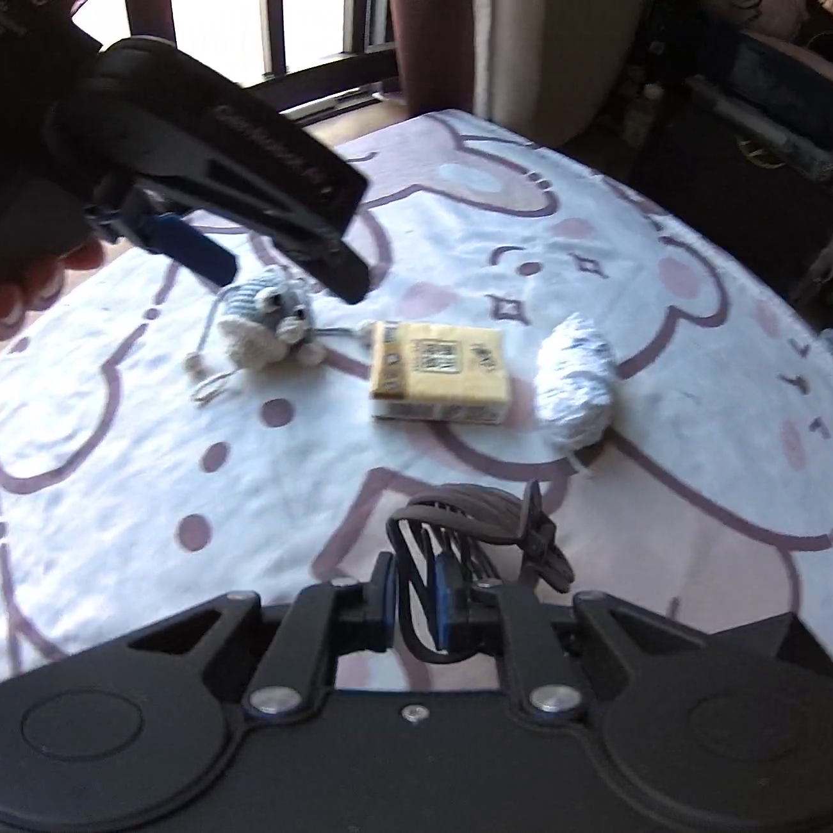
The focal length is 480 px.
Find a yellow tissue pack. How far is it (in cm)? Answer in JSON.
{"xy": [428, 371], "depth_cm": 25.6}
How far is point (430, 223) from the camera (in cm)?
36.5
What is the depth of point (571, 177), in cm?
42.1
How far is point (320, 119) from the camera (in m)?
0.585
